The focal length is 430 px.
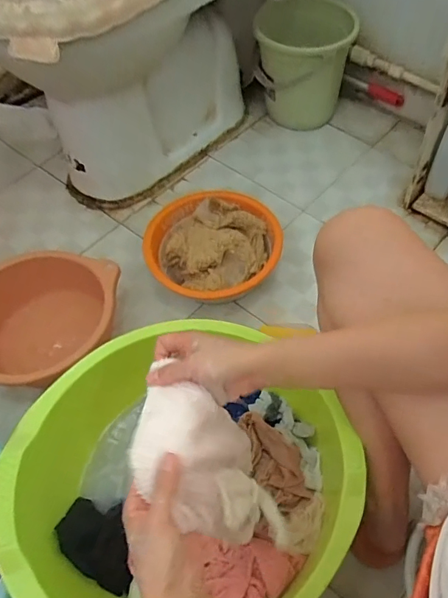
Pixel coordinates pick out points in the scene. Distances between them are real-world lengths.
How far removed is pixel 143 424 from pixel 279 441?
0.894 feet

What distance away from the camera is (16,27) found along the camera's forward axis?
72.5 cm

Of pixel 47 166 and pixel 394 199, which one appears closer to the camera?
pixel 394 199

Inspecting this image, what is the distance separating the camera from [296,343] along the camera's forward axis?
406 mm

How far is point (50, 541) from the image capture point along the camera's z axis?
1.770 feet

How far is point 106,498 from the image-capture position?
632mm

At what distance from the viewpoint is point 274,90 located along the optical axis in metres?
1.108

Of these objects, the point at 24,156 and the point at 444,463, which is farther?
the point at 24,156

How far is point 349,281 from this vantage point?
46.3 centimetres

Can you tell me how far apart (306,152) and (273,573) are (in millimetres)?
970

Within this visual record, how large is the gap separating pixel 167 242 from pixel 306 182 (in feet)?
1.202

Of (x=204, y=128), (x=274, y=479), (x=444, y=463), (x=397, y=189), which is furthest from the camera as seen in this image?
(x=204, y=128)

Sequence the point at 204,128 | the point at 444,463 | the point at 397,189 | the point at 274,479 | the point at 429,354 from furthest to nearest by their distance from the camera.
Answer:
the point at 204,128
the point at 397,189
the point at 274,479
the point at 444,463
the point at 429,354

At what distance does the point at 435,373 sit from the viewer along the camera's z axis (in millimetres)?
373

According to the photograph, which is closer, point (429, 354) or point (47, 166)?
point (429, 354)

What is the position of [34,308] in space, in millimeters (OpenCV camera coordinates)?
(-353, 29, 875)

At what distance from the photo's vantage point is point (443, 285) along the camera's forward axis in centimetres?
42.1

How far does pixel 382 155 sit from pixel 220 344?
90.4 cm

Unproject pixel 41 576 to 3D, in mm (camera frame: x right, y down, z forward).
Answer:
(-207, 320, 478)

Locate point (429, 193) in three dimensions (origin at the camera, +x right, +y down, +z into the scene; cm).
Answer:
(48.5, -23.9, 98.9)

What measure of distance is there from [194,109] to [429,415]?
0.915m

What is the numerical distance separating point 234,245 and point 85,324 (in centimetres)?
34.9

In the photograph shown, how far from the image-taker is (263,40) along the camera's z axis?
100.3cm
